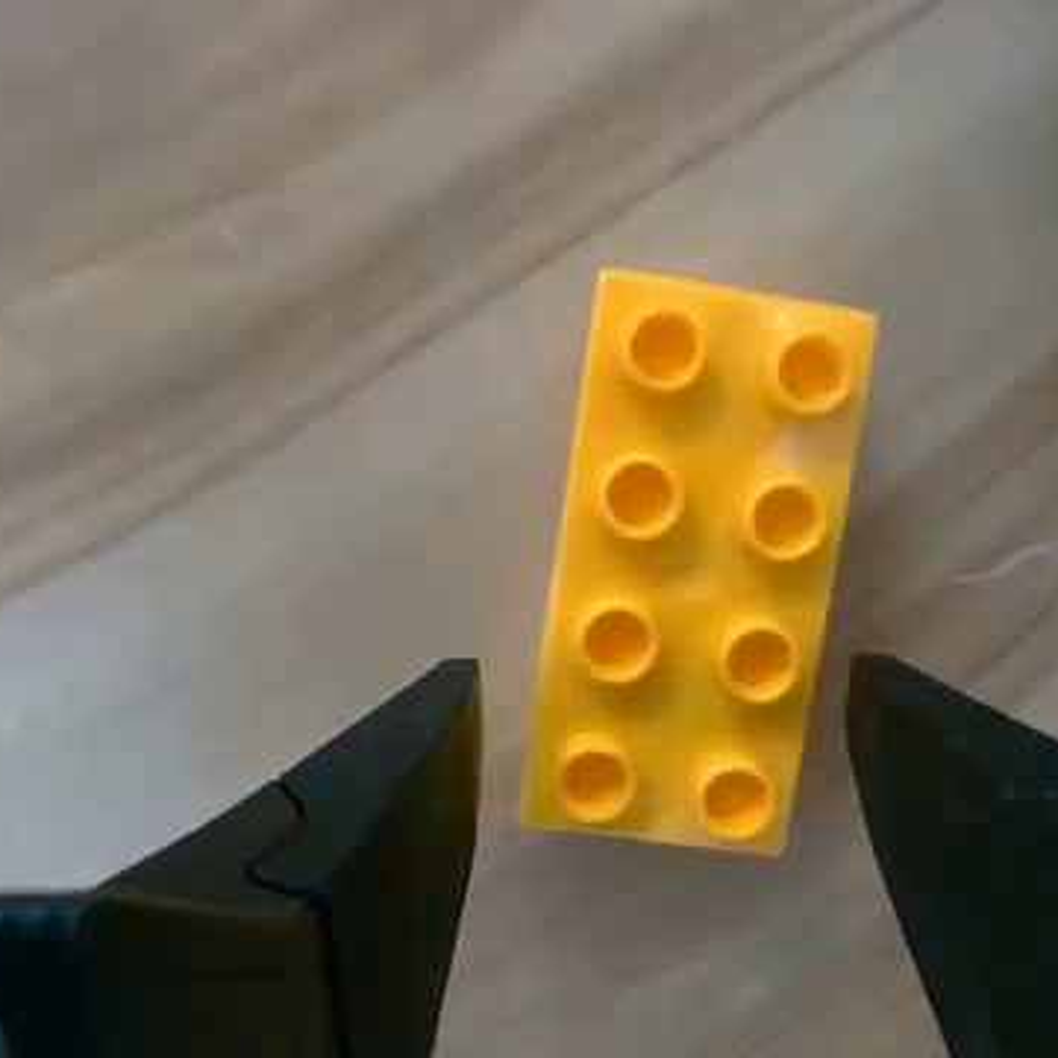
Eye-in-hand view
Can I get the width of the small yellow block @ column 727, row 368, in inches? Somewhere near 1.2 in.
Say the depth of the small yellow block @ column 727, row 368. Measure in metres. Around 0.105 m.
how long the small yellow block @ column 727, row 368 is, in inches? It's 2.5 in long.
